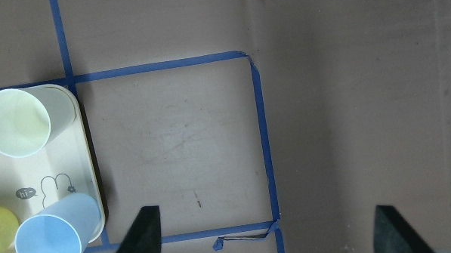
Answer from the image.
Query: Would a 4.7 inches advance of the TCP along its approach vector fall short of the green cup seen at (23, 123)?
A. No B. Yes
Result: B
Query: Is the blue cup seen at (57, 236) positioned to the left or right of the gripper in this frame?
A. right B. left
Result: B
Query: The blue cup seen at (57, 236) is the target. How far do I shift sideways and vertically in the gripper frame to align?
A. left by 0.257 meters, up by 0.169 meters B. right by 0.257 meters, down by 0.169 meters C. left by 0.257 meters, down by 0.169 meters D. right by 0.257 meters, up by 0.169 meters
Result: C
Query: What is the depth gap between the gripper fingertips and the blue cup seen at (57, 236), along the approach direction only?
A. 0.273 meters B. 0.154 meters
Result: A
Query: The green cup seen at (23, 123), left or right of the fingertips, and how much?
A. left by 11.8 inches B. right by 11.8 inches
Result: A
